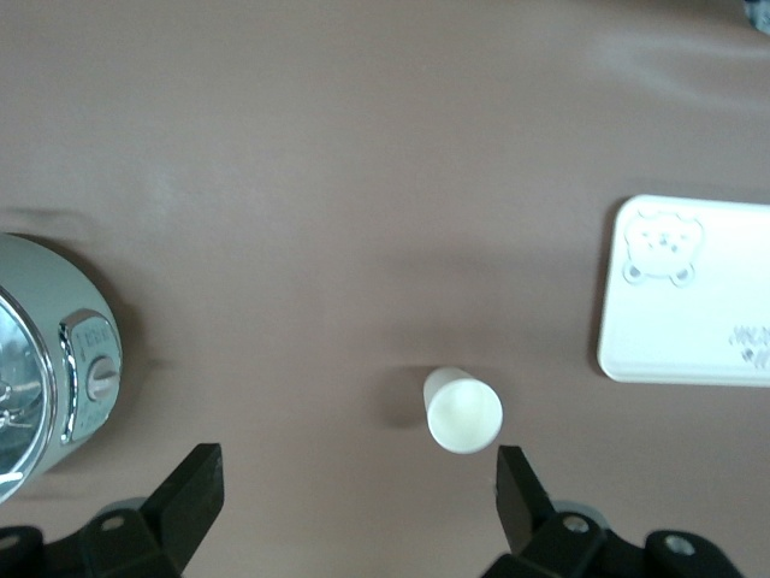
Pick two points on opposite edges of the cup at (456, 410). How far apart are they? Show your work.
Actual span ≈ 7.8 cm
Opposite edges: (426, 410), (502, 410)
Span in pixels = 502 − 426 = 76 px
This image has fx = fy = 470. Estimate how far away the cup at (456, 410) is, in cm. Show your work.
Depth = focal length × actual span ÷ span in pixels = 470 × 7.8 ÷ 76 = 48.2 cm
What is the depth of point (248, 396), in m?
0.53
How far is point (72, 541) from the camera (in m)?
0.11
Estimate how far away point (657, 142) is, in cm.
53.9
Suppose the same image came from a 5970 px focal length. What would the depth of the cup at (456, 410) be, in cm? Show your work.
Depth = focal length × actual span ÷ span in pixels = 5970 × 7.8 ÷ 76 = 612.7 cm
